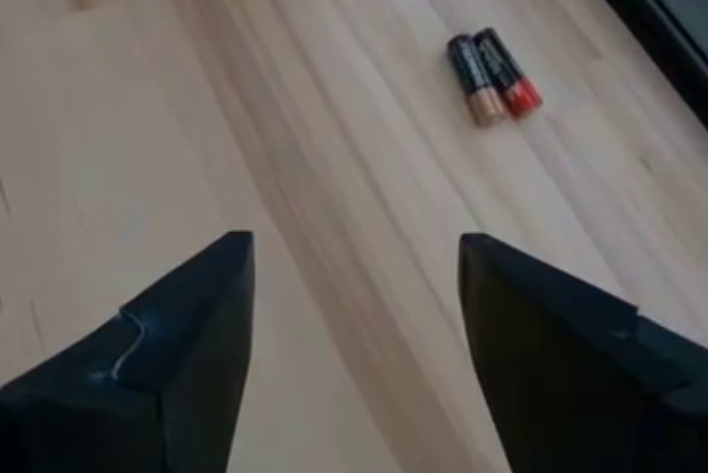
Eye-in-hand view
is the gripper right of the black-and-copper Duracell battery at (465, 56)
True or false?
false
